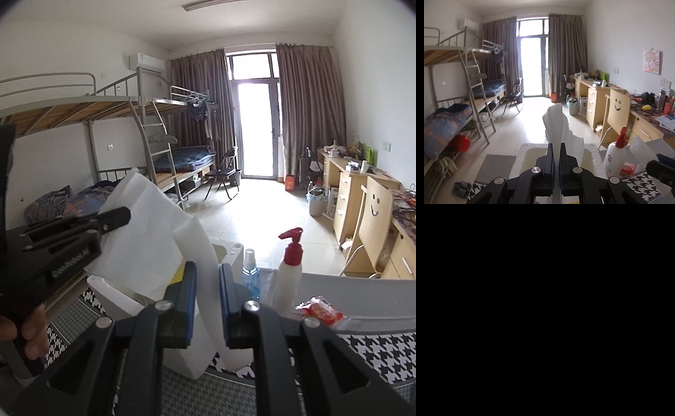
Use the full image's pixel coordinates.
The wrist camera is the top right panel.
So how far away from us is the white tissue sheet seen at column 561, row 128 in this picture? about 0.11 m
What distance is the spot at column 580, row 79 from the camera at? about 2.58 m
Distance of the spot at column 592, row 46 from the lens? about 2.90 m
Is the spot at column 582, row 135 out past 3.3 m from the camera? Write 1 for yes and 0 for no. 0
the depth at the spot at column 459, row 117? about 1.22 m
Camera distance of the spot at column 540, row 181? about 0.07 m
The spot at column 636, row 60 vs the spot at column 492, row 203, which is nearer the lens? the spot at column 492, row 203
